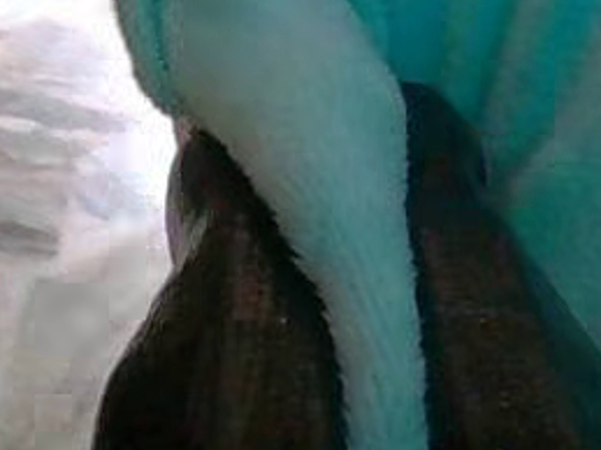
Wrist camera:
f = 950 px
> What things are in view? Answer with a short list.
fuzzy pale teal material, dark brown shapes, teal folds, pale surface
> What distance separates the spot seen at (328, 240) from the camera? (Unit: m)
Its depth is about 0.064 m.
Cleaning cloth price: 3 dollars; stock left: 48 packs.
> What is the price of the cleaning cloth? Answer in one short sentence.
The cleaning cloth costs 3 dollars.
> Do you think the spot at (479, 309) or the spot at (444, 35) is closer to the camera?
The spot at (479, 309).
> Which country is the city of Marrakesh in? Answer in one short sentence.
Marrakesh is in Morocco.
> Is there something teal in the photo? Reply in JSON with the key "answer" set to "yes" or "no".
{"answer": "yes"}
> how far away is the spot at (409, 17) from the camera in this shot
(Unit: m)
The camera is 0.092 m from the spot at (409, 17).
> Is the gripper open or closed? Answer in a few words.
Can't tell for sure
